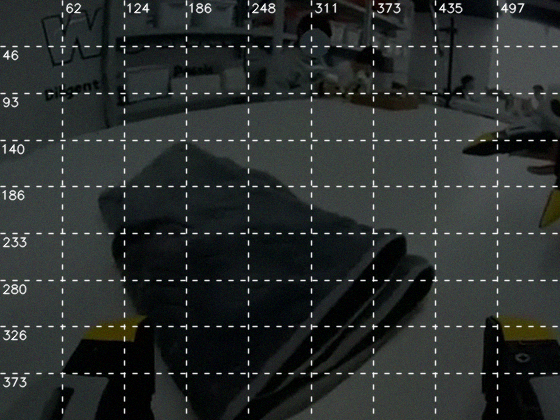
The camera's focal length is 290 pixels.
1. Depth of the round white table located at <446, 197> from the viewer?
~36.4 cm
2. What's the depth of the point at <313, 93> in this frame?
~151.7 cm
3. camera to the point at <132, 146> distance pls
~60.7 cm
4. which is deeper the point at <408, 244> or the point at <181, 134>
the point at <181, 134>
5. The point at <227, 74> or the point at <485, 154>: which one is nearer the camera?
the point at <485, 154>
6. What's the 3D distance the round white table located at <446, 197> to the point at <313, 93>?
~132.4 cm
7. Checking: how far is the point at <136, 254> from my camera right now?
~21.7 cm
